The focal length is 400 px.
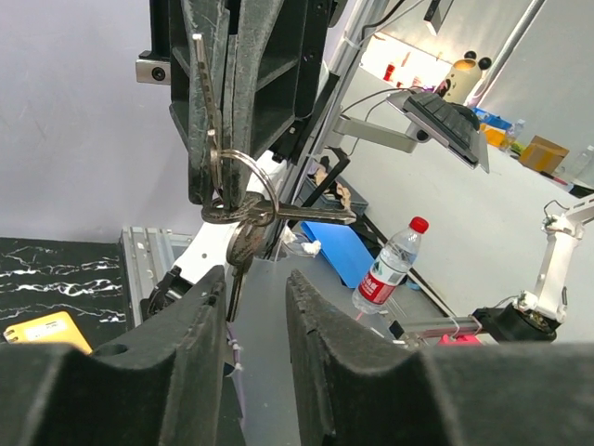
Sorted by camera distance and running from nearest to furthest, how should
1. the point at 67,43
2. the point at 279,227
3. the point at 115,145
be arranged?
the point at 67,43 → the point at 115,145 → the point at 279,227

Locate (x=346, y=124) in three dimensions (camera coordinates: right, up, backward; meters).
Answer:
(0.092, 0.187, -0.773)

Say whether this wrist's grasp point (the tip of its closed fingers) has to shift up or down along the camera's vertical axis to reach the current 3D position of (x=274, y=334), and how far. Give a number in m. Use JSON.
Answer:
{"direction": "down", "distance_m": 0.174}

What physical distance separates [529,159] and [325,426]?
99.26 inches

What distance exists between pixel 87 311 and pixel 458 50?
3.072 m

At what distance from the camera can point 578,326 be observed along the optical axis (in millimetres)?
1853

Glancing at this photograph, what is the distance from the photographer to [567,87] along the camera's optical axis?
2.333 m

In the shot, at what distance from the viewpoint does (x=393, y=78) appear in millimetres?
3273

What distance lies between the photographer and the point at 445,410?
0.106ft

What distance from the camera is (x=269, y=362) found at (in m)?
0.638

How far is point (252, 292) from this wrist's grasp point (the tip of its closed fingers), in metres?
0.628

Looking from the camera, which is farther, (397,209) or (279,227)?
(397,209)

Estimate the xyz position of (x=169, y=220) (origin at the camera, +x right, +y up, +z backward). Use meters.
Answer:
(-0.253, 0.005, -0.775)

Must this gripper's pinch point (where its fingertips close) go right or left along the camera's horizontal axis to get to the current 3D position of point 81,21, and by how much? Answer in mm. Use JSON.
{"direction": "left", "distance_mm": 275}

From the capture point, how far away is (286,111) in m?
0.168

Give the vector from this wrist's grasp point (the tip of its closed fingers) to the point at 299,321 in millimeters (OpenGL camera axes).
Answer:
(16, -4, 52)

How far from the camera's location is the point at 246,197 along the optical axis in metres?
0.114

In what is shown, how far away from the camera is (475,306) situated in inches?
94.19

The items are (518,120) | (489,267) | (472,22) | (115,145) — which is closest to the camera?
(115,145)

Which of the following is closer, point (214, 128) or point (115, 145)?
point (214, 128)

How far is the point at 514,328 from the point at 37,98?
1022 mm

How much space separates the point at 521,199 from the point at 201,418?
2.484 metres

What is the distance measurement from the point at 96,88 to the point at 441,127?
526mm

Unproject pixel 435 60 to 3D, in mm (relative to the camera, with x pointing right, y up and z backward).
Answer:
(1003, 1181, -3019)

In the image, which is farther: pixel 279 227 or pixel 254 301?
pixel 279 227

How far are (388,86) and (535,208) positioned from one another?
4.990 ft

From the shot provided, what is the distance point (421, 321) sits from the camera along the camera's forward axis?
871 mm
